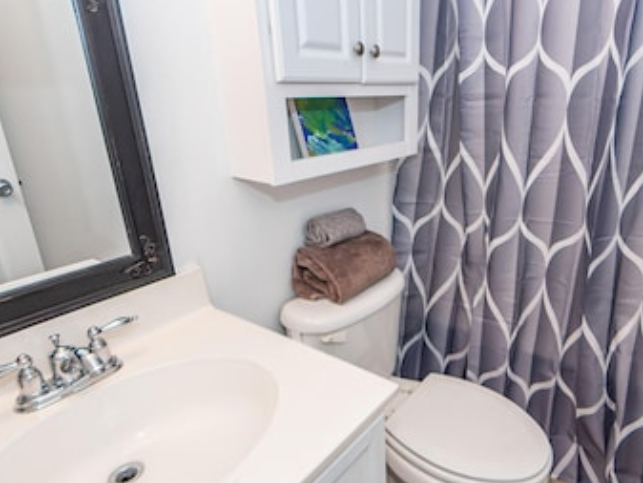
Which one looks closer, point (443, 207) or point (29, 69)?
point (29, 69)

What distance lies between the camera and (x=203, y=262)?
1.10m

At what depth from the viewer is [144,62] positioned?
0.92 m

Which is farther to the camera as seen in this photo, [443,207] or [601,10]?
[443,207]

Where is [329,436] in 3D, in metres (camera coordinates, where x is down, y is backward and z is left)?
(0.30, -0.71, -0.02)

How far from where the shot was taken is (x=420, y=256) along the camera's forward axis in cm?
156

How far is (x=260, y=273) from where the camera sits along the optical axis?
1218 millimetres

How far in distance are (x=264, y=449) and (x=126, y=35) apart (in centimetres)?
75

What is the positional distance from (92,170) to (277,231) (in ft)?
1.47

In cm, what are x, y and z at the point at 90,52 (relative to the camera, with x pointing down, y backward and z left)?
(-32, -85, 37)

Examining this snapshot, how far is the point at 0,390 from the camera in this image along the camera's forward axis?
892 mm

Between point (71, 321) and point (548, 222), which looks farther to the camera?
point (548, 222)

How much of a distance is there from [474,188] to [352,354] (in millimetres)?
631

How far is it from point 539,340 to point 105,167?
1.27 m

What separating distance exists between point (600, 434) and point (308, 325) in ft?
3.31

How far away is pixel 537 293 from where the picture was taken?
131 cm

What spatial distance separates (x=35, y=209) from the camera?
0.86m

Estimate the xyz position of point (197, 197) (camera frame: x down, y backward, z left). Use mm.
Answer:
(-98, -1050, 248)

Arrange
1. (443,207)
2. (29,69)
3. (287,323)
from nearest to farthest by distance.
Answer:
(29,69) → (287,323) → (443,207)

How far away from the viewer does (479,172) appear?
1323 millimetres

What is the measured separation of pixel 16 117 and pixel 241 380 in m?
0.58

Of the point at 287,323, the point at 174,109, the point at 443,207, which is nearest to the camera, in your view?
the point at 174,109

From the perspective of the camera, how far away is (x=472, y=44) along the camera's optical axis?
4.07ft
